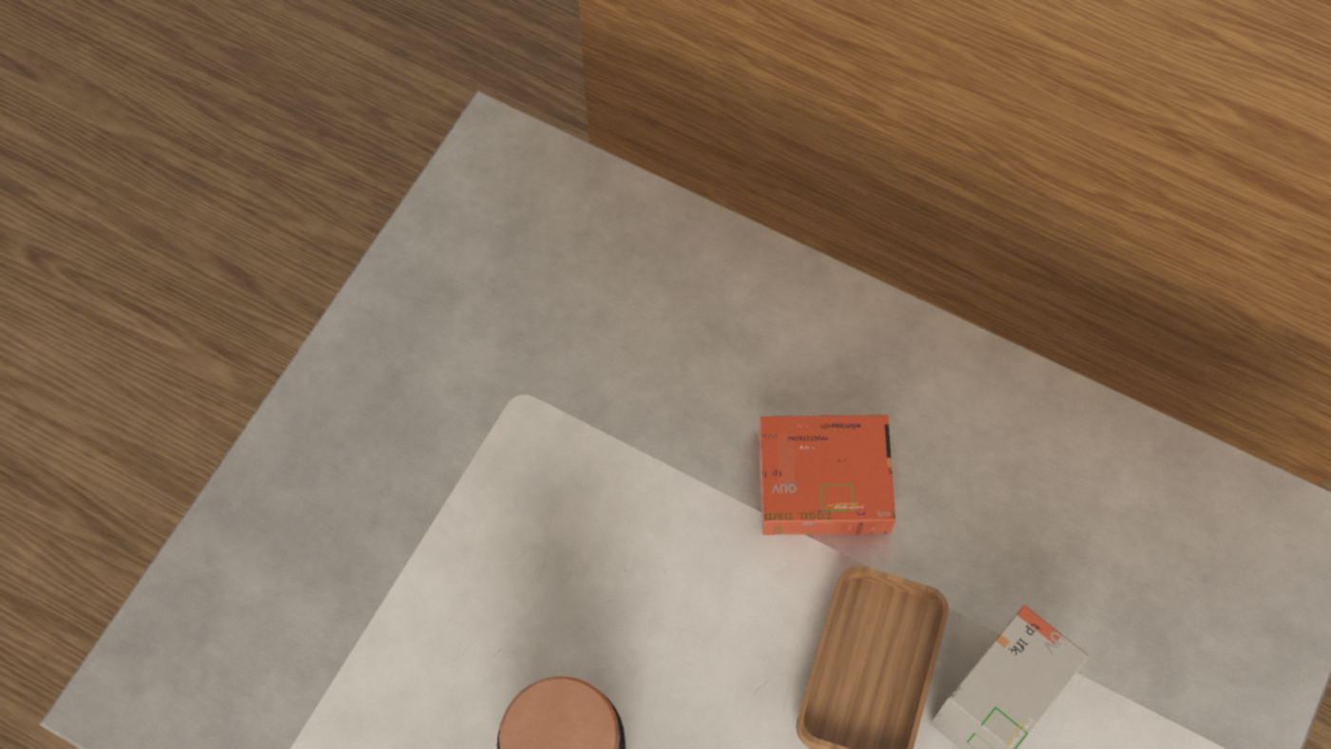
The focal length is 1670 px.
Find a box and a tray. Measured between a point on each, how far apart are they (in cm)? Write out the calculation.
Box: at (1010, 685), depth ~ 99.6 cm
Tray: at (873, 662), depth ~ 107.3 cm
Gap across the image ~ 7.2 cm
Depth gap = 107.3 - 99.6 = 7.7 cm
Straight-line distance = sqrt(gap across the image**2 + depth gap**2) = sqrt(7.2**2 + 7.7**2) = 10.5 cm
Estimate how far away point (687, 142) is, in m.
1.504
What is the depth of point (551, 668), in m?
1.075
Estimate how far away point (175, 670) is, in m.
1.074
